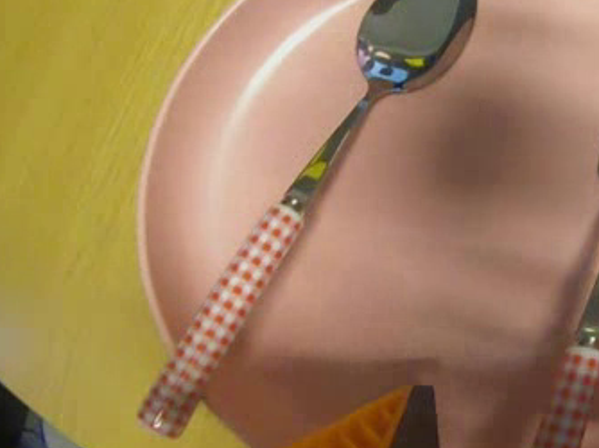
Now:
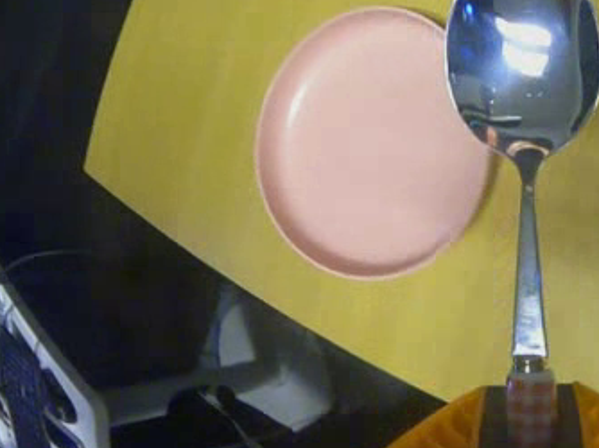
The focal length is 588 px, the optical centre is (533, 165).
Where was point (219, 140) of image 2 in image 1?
[49, 147]
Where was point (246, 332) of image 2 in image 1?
hidden
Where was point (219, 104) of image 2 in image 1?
[62, 78]
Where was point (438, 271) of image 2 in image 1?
out of view
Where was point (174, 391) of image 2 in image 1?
out of view
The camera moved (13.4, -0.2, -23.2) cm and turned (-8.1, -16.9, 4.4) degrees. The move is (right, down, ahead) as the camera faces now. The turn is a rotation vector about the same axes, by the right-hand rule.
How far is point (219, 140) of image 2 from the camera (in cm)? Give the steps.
Match in image 1: (49, 147)
Lens distortion: too large to triangulate
Depth by eye ≈ 49.1 cm
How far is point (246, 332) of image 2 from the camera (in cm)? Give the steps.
Match in image 1: hidden, so can't triangulate
Depth by eye ≈ 126.8 cm
